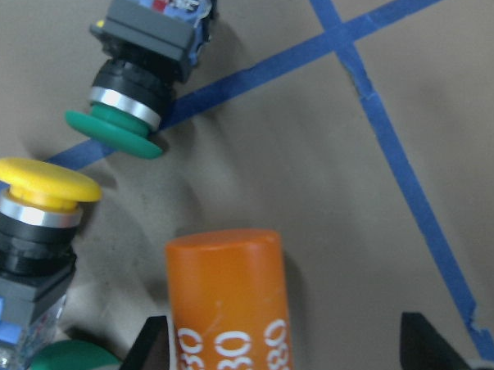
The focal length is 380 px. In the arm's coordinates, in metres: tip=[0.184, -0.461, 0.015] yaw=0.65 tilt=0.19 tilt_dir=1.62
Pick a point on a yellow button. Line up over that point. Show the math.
Yellow button: pixel (43, 185)
Spot straight below the gripper: (281, 323)
Offset right in the image ≈ -0.086 m
Offset up in the image ≈ 0.058 m
Image right, in the arm's axes = (cos(yaw), sin(yaw)) = (cos(0.65), sin(0.65)) = (0.796, 0.605)
Image up, in the arm's axes = (-sin(yaw), cos(yaw)) = (-0.605, 0.796)
Move = offset right × image right + offset up × image up = -0.086 × (0.796, 0.605) + 0.058 × (-0.605, 0.796) = (-0.104, -0.006) m
New position = tip + move = (0.184, -0.461) + (-0.104, -0.006) = (0.080, -0.467) m
Length of the move = √((-0.104)² + (-0.006)²) = 0.104 m
Lined up before moving (within 0.02 m)? 0.104 ≥ 0.02, so no
